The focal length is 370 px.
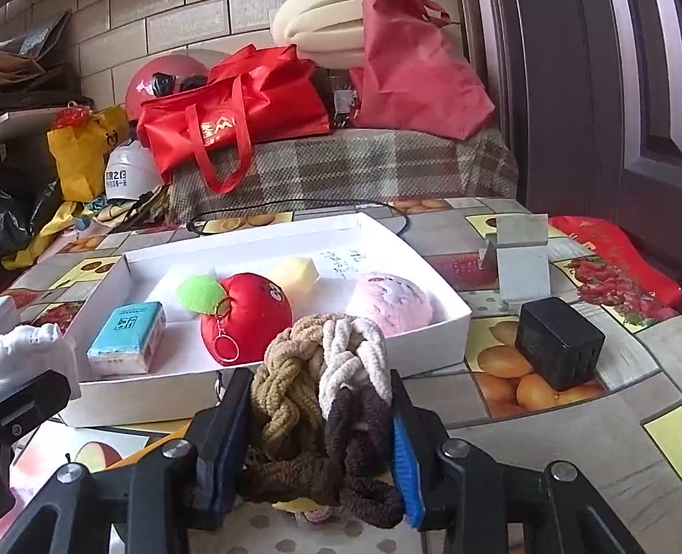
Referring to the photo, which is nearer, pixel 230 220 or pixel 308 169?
pixel 230 220

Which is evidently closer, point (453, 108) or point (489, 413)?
point (489, 413)

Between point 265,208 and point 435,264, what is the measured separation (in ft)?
1.470

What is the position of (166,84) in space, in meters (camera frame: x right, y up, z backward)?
(-0.407, 0.462, -0.729)

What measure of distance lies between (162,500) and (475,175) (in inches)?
28.52

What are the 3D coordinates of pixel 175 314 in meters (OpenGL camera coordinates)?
(-0.154, -0.035, -0.324)

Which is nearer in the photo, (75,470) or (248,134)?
(75,470)

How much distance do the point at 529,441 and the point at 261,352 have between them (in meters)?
0.177

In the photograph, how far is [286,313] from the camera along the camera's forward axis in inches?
9.80

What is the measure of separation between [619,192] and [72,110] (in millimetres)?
1295

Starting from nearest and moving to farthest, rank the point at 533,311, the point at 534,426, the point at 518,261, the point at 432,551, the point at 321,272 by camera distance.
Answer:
1. the point at 432,551
2. the point at 534,426
3. the point at 533,311
4. the point at 518,261
5. the point at 321,272

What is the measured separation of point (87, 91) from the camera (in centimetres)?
90.4

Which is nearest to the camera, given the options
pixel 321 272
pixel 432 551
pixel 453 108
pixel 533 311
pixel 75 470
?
pixel 75 470

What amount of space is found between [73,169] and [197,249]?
2.234ft

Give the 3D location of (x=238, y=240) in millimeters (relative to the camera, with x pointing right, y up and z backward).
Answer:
(-120, 43, -425)

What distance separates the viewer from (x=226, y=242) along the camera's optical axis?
421 mm

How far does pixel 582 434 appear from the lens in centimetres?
17.8

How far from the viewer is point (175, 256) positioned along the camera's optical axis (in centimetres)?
40.8

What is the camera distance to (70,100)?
82.5 centimetres

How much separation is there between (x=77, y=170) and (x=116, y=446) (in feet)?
2.893

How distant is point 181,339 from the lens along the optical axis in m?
0.295

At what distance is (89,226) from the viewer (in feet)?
2.533

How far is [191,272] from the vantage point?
1.354 feet
